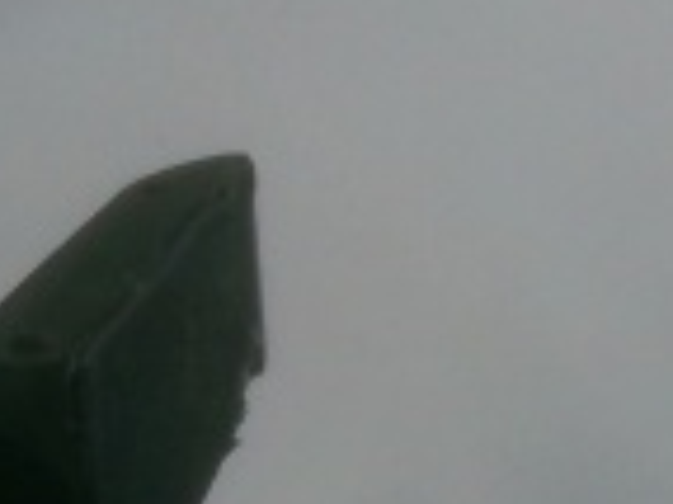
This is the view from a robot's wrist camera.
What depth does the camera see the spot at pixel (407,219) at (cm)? Approximately 25.7 cm.
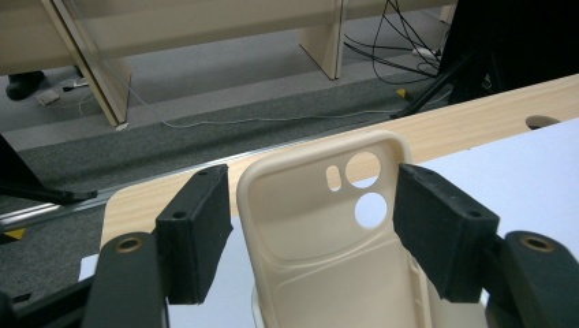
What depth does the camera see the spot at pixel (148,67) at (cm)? Approximately 194.8 cm.
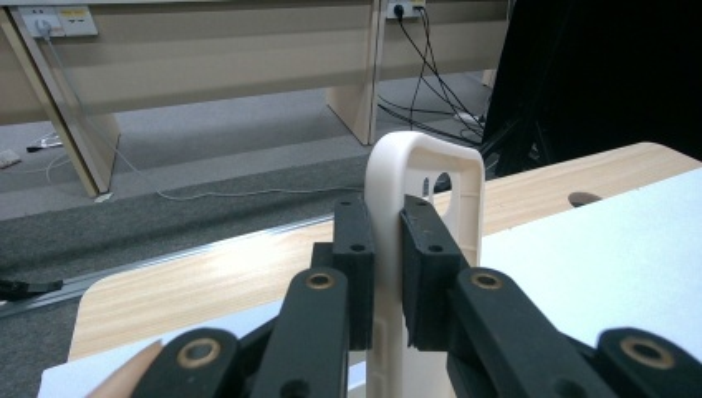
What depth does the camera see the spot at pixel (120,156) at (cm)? Approximately 167.9 cm.
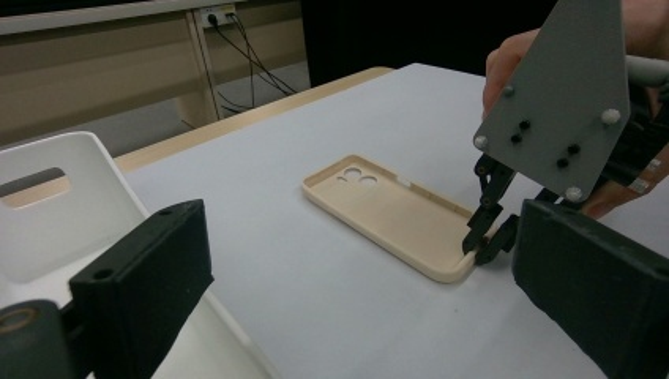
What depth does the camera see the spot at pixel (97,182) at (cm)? Approximately 26.4 cm.
